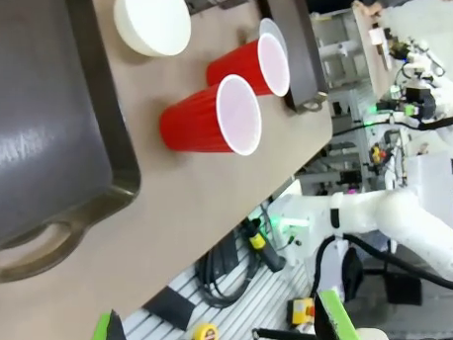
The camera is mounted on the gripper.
How wide does the hand have to open to take the cup at [219, 120]? Measure in metres. Roughly is fine. Digits only. 0.08
Guess the length of the cup at [219, 120]. Measure in metres. Roughly is fine. Digits only. 0.12
Which is closest to the camera between the tray at [10, 144] and the cup at [219, 120]? tray
How far is the white bowl at [152, 21] from where the picture was taken? Measure in metres. Roughly is fine. Digits only. 0.43
